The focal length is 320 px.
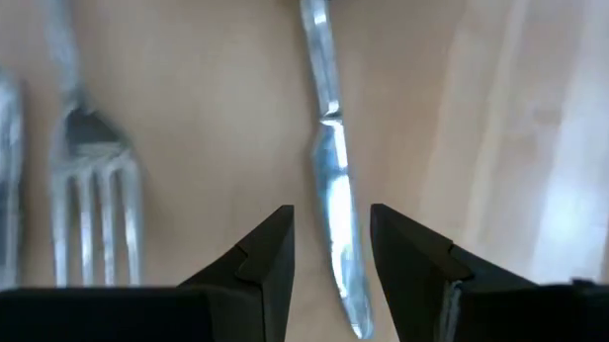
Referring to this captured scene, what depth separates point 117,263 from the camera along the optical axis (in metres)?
0.12

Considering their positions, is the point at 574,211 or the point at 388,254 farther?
the point at 574,211

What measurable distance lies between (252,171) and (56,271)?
3.15 inches

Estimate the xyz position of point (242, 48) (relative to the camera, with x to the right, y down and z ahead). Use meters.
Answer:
(-0.025, -0.050, 0.131)

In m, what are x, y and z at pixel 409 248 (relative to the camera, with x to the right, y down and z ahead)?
(0.024, 0.018, 0.075)

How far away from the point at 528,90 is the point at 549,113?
0.02 meters

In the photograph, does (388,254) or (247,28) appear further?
(247,28)

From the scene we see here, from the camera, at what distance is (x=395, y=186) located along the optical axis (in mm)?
161

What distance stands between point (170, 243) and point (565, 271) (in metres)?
0.24

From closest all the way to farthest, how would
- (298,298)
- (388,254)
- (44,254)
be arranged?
(388,254) → (44,254) → (298,298)

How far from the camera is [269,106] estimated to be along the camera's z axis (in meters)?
0.14

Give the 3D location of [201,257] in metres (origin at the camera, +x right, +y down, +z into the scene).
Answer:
(-0.042, 0.036, 0.131)

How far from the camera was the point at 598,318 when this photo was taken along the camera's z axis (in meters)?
0.03

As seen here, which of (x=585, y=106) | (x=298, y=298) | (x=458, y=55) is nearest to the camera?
(x=298, y=298)

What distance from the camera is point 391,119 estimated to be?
157 millimetres

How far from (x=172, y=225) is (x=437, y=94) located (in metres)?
0.14

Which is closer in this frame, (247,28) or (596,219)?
(247,28)

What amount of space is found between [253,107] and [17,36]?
83 mm

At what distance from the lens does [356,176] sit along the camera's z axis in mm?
153

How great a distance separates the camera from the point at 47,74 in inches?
4.29

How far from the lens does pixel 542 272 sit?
0.20 metres

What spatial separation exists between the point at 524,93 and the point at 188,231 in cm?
19.7

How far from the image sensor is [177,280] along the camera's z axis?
5.07 inches
